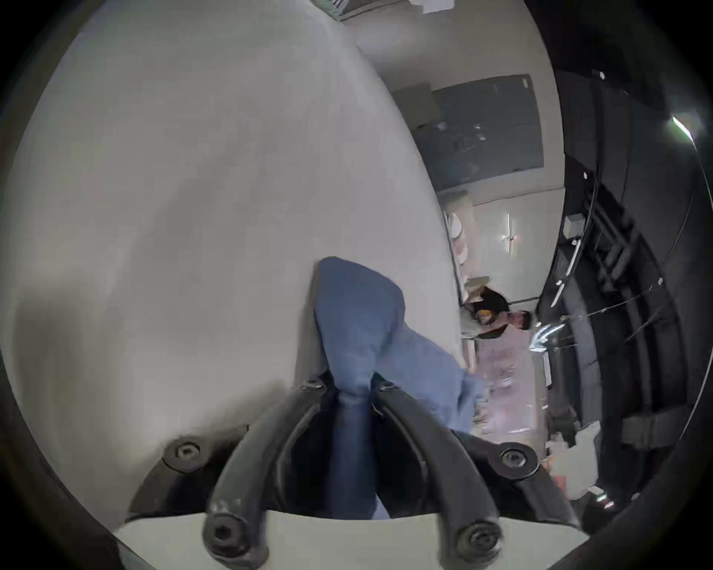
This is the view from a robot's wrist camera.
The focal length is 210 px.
Can you tell how far the spot at x=526, y=377 is from the camera? Give it in m. Answer: 4.89 m from the camera.
Can you tell how far the spot at x=496, y=279 is from the camera? Give it in m. Answer: 4.26 m from the camera.
Can you tell how far the spot at x=440, y=199 is from the camera? Give it in m. Answer: 2.90 m from the camera.
Can you tell how far the spot at x=500, y=268 is from the camera? Give it in m. Answer: 3.94 m from the camera.
Can you tell how far the spot at x=435, y=184 is from the camera? Give it in m. Answer: 2.80 m from the camera.
Can you tell how far the spot at x=514, y=359 is from the camera? Give it in m. Answer: 5.49 m from the camera.
distance camera the spot at x=514, y=172
Give it in m. Answer: Estimated at 2.26 m.
dist the spot at x=526, y=377 to the spot at x=440, y=199? Give it in m. Answer: Estimated: 6.26 m.
